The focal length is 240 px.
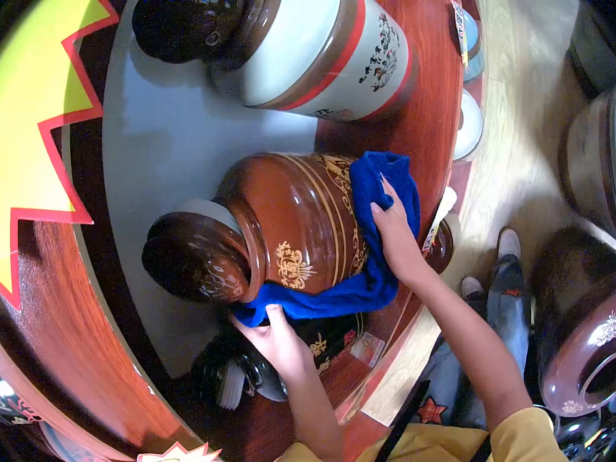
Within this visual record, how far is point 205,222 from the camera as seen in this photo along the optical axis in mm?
219

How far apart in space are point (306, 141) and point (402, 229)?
32.5 centimetres

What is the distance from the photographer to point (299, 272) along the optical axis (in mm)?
232

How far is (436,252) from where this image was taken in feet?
1.93

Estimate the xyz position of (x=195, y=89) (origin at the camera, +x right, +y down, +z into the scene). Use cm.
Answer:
(-18.5, -23.6, 31.0)

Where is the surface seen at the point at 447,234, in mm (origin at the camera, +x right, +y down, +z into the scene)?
(379, 6, 565)

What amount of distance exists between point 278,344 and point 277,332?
0.049 ft

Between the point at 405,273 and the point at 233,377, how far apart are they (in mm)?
297

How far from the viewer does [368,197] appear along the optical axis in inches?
10.46

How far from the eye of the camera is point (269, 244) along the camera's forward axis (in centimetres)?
23.8

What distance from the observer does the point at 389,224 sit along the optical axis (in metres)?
0.26

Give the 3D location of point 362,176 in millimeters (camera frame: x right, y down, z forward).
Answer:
(66, -66, 278)

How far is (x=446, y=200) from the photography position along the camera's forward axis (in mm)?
350

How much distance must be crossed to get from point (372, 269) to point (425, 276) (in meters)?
0.07

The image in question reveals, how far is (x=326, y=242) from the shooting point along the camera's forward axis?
23.5 centimetres

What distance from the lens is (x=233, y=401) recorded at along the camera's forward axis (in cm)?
30.0
